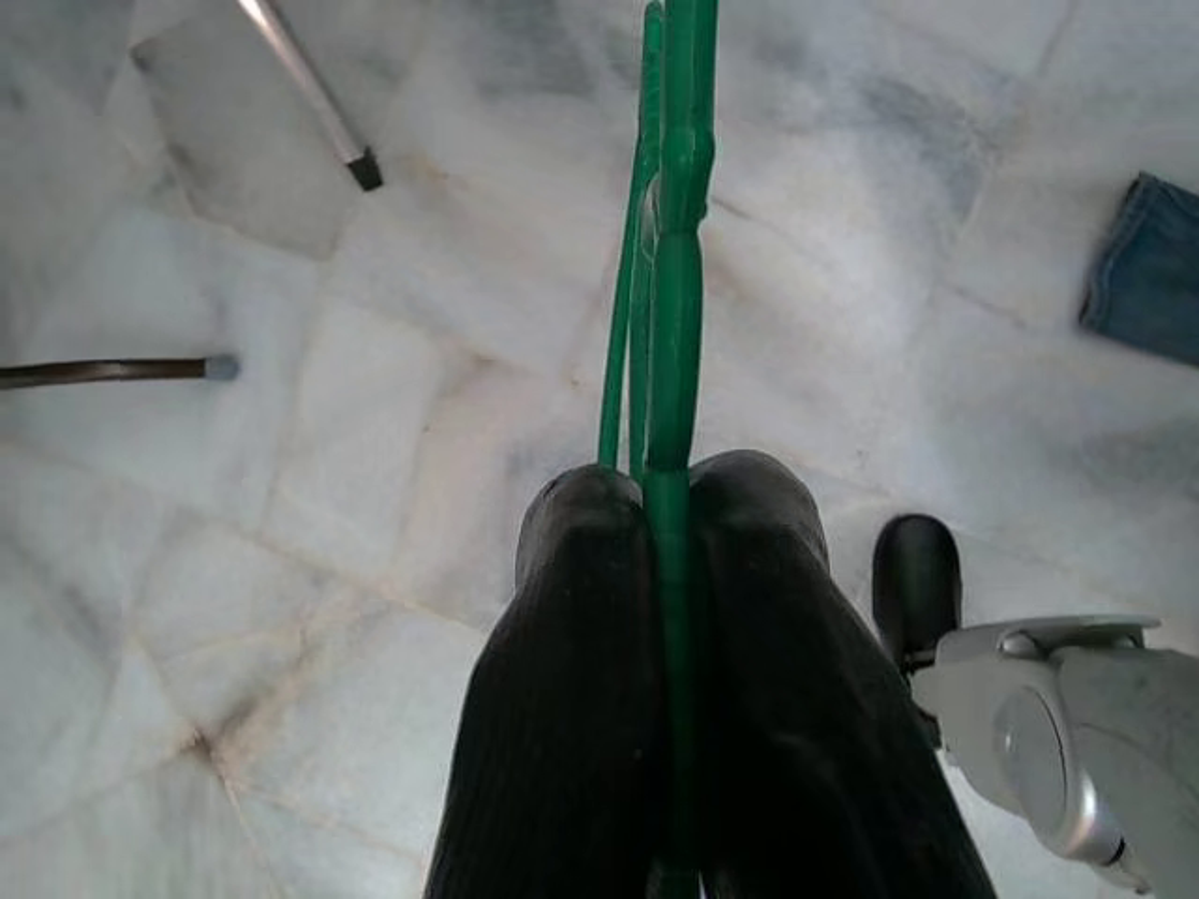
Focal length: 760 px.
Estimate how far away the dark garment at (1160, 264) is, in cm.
60.3
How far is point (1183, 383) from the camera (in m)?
0.60
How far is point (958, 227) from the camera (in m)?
0.63
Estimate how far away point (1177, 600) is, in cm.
59.7
